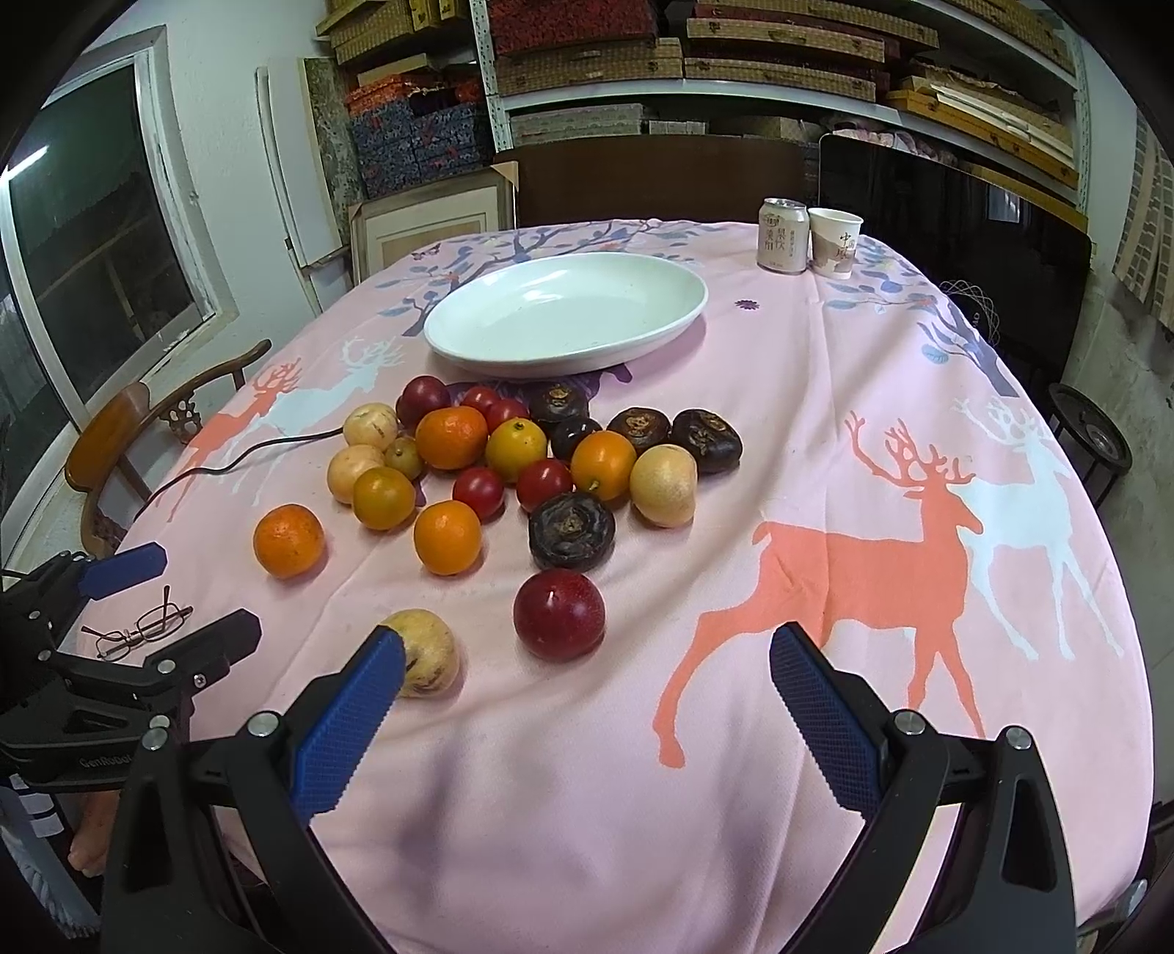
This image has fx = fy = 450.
[request] Reading the photo row by row from the top, which of the paper cup or the yellow fruit at x=662, y=485 would you reach first?
[reply] the paper cup
[request] If only the left half of the picture were kept, would the paper cup be cropped out?
[reply] yes
[request] If a vertical crop line were drawn between the big orange at x=450, y=435 and the yellow fruit at x=662, y=485, which side, left or right, should you keep to retain the big orange at x=450, y=435?
[reply] left
[request] To slide the paper cup away from the centre of the photo, which side of it should you push on, right or left?
[reply] left
[request] If the big orange at x=450, y=435 were moved to the other side of the yellow fruit at x=662, y=485, which way would it travel in the picture, right or left?
[reply] right
